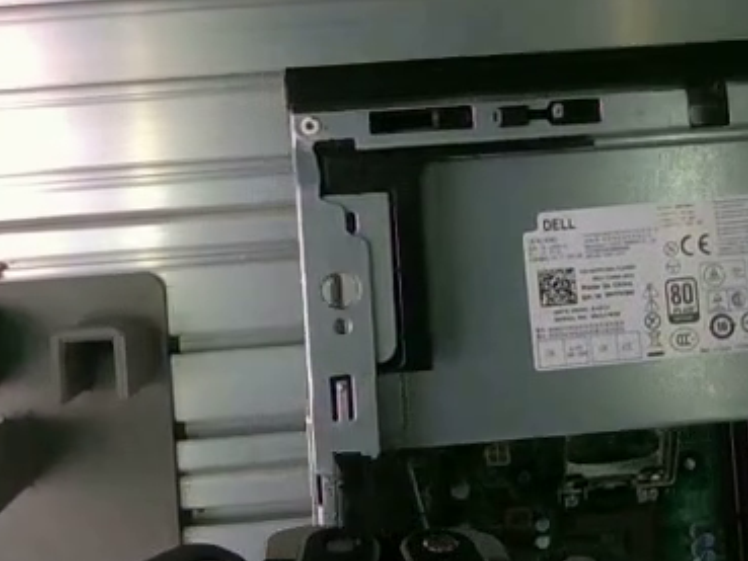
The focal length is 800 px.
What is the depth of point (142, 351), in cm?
34.7
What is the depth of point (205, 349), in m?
0.370
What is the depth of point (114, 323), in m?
0.364
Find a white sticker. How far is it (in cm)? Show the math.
Pixel: (645, 282)
Edges: (659, 205), (674, 356)
Size in the image = √((674 − 659)² + (356 − 205)²) = 152 px
True size ≈ 4.1 cm
Distance = focal length × true size / size in the image = 800 × 4.1 / 152 = 21.6 cm
